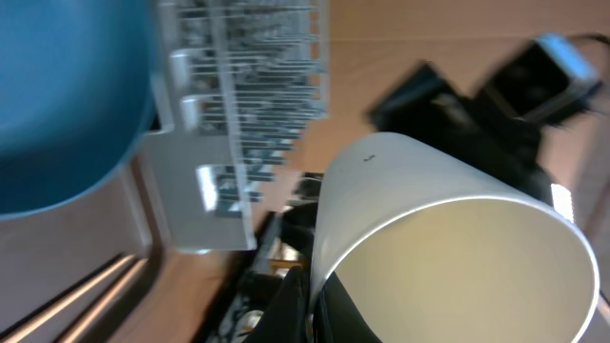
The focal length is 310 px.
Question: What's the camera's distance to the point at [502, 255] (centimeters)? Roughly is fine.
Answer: That's 10 cm.

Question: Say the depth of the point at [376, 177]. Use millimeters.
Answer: About 91 mm from the camera.

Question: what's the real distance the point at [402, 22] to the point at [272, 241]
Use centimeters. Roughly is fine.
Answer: Close to 63 cm.

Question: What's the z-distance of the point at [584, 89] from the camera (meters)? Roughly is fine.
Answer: Roughly 0.18 m from the viewpoint.

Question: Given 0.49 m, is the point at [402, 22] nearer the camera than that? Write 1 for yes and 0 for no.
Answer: 0

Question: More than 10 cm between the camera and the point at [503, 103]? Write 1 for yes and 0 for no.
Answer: 1

